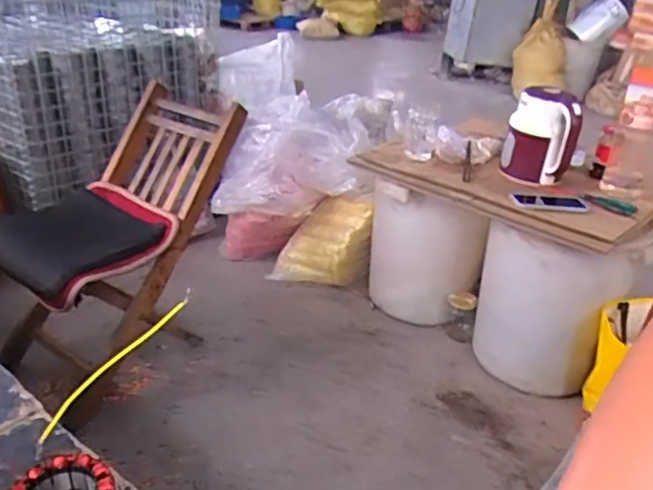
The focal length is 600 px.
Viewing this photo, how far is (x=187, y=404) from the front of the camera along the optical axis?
1394mm

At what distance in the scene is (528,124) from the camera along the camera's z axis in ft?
4.670

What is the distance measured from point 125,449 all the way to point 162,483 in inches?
4.76

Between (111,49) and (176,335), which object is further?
(111,49)

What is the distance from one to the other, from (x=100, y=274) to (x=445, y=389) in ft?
2.841

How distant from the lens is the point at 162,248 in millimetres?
1315

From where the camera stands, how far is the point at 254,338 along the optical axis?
63.46 inches

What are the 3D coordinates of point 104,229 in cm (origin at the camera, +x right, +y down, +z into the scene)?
(-47.9, -3.4, 128.7)

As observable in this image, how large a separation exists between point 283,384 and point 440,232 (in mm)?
555

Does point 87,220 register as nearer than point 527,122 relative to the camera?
Yes

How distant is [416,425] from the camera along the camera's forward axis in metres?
1.397

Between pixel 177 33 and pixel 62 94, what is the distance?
433mm

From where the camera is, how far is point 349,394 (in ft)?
4.773

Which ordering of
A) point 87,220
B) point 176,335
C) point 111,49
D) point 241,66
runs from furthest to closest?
point 241,66
point 111,49
point 176,335
point 87,220

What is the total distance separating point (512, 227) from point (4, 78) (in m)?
1.419

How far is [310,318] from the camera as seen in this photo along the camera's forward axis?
1.696 metres

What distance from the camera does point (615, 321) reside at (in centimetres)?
135.0

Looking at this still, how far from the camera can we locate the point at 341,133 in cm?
189.7

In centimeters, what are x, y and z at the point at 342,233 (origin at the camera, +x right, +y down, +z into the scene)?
(4.9, -3.7, 183.0)

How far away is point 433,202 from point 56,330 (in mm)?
985

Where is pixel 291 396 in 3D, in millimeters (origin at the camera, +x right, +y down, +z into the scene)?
(-84, 367, 1439)

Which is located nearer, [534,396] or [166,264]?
[166,264]

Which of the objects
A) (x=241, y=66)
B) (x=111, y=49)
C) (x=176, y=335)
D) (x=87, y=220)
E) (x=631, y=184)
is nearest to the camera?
(x=87, y=220)
